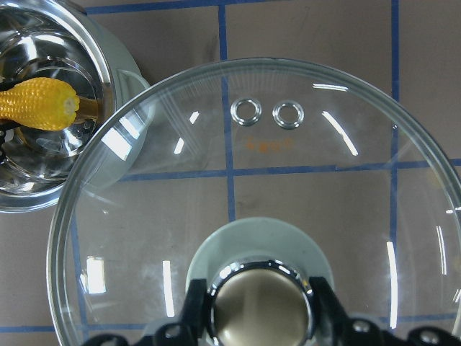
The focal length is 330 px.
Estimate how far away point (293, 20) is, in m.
0.456
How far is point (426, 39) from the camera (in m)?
0.453
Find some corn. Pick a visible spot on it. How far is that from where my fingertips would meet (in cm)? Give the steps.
Where the fingertips would meet: pixel (257, 296), depth ≈ 16.0 cm
Corn: pixel (44, 104), depth ≈ 34.3 cm
Ahead = object depth − fingertip depth = 34.3 − 16.0 = 18.3 cm
Right of the fingertips ≈ -20.8 cm
Down from the fingertips ≈ -12.9 cm
Distance = √(ahead² + right² + down²) = √(18.3² + (-20.8)² + (-12.9)²) = 30.6 cm
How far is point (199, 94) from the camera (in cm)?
20.8
